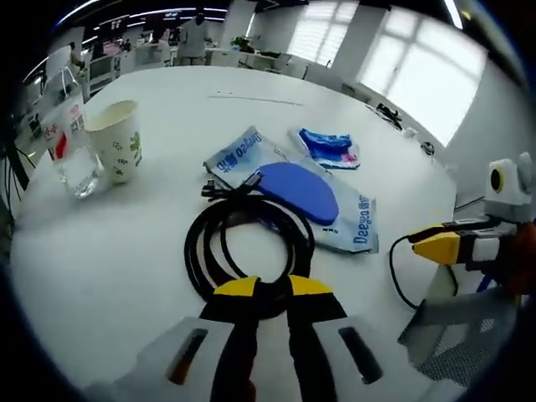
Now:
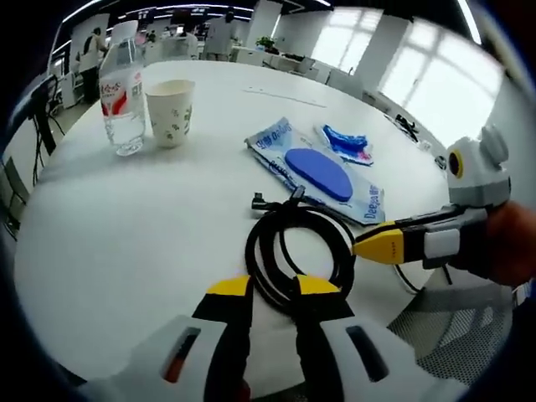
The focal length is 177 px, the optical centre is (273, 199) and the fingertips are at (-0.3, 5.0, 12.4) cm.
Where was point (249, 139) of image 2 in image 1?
[207, 163]
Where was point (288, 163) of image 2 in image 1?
[257, 187]
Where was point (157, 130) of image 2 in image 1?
[106, 166]
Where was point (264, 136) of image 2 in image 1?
[226, 154]
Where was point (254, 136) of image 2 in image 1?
[213, 158]
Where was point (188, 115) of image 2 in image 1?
[135, 144]
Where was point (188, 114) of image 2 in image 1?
[135, 142]
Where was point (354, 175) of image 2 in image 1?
[339, 186]
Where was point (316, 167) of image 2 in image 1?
[293, 186]
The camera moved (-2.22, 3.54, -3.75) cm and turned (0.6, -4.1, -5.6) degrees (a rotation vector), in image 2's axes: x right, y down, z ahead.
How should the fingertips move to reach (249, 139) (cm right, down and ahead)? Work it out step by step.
In image 1: (207, 163)
Lens distortion: too large to triangulate
Depth by eye ≈ 22.8 cm
Right of the camera ≈ -3.3 cm
Down from the camera ≈ -8.1 cm
From the fingertips = (right, down, depth) - fingertips = (-3.3, -8.1, 22.8) - (-0.3, 5.0, 12.4) = (-3.0, -13.1, 10.4) cm
Between the fingers? no
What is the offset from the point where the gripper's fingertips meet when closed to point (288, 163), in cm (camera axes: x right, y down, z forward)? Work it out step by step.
In image 1: (257, 187)
Lens distortion: small
Corrected for the turn = (257, 187) rotated by (-0.6, 4.1, 5.6) degrees = (271, 188)
Parallax in y = 188 - 163 = 25 px
Pixels from centre = 188 - 199 = -11 px
Depth = (focal length × move down - pixels from centre × move ahead) / parallax = (177 × 3.54 - (-11) × (-3.75)) / 25 = (626.58 - 41.25) / 25 = 585.33 / 25 = 23.4 cm
Right of the camera = (x - centre x) × depth / focal length = (288 - 273) × 23.4 / 177 = 2.0 cm
Down from the camera = (y - centre y) × depth / focal length = (163 - 199) × 23.4 / 177 = -4.8 cm
From the fingertips = (right, down, depth) - fingertips = (2.0, -4.8, 23.4) - (-0.3, 5.0, 12.4) = (2.3, -9.8, 11.0) cm
Between the fingers? no
